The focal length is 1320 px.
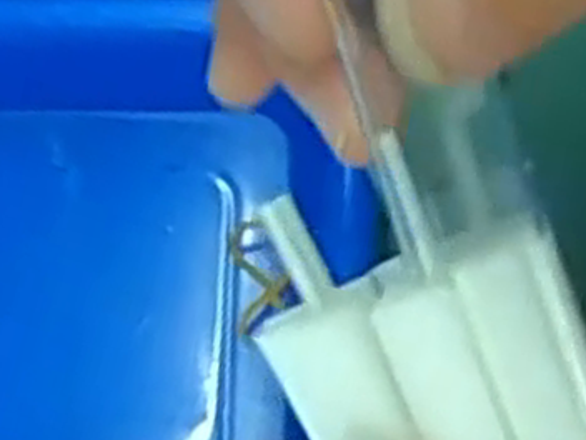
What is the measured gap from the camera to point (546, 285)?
18.6cm

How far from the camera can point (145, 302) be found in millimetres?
322

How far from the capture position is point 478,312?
17.7 centimetres

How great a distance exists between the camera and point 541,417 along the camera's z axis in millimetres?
181

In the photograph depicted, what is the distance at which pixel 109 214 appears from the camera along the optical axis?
328mm
